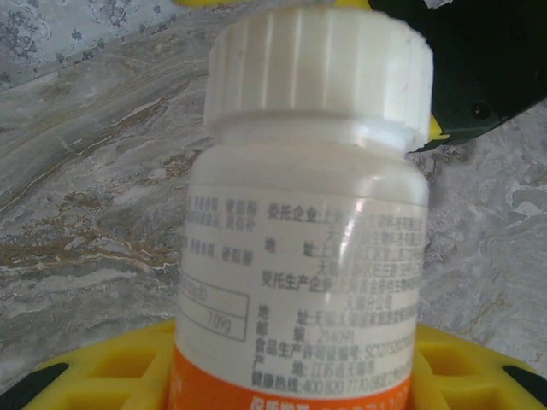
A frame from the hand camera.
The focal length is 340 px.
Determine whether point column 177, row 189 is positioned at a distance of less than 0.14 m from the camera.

no

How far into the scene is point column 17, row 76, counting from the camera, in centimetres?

around 37.1 cm

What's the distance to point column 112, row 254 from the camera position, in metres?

around 0.273 m

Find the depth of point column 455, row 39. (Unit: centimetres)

around 10.7 cm

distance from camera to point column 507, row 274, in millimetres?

around 323 mm

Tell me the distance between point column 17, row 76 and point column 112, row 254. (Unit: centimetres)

around 26.0 cm

